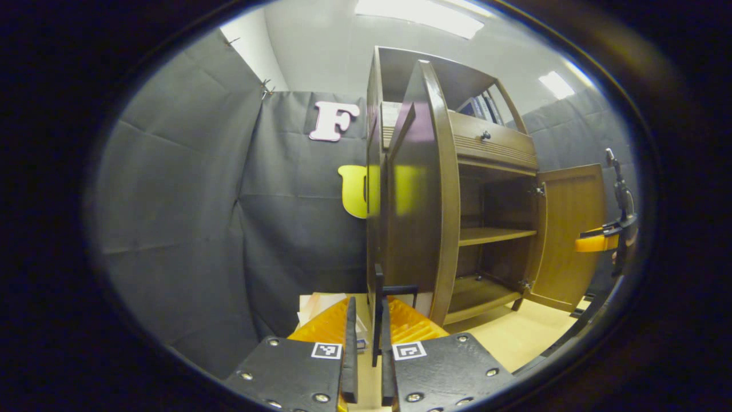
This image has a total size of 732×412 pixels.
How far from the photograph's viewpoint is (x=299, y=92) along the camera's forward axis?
3.053 ft

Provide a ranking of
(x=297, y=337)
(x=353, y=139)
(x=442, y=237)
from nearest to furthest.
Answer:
(x=297, y=337) < (x=442, y=237) < (x=353, y=139)

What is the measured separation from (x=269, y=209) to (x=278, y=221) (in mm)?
76

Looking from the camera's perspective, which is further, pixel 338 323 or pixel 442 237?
pixel 442 237

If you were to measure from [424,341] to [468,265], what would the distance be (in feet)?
2.937

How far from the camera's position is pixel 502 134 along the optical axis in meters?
0.415

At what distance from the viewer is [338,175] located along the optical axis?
900 millimetres

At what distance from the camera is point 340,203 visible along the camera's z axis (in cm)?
88.1

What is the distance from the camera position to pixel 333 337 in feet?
0.254

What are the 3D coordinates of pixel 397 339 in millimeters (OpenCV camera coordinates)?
(18, 81, 75)

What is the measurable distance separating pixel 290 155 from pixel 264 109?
1.438 feet

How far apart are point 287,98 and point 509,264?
1.579 m

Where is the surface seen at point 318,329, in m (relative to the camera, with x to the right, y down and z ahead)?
(-0.027, 0.082, 0.084)

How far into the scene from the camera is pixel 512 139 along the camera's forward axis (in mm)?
420

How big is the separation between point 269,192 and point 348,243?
18.70 inches

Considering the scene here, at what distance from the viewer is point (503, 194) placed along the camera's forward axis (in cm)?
63.1

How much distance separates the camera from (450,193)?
0.436 ft

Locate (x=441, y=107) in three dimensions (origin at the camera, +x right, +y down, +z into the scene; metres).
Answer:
(0.072, -0.107, 0.134)

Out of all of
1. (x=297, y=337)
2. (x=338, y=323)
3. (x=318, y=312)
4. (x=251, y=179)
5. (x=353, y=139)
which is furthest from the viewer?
(x=353, y=139)

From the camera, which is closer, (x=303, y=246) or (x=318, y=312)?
(x=318, y=312)

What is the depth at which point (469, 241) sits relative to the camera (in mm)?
378

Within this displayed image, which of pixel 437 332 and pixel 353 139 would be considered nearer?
pixel 437 332

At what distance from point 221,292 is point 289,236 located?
0.436 meters
